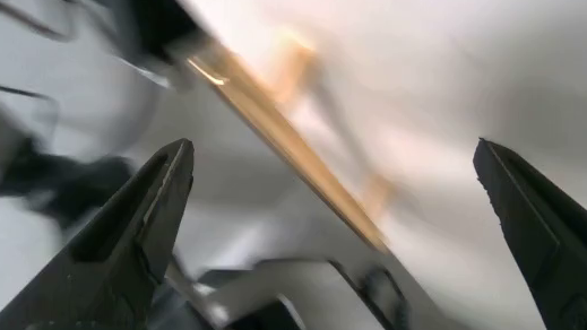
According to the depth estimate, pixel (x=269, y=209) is 101.3 centimetres from the camera.
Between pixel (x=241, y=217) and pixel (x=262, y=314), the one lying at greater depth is pixel (x=241, y=217).
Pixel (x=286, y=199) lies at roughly 100.1 centimetres from the camera.
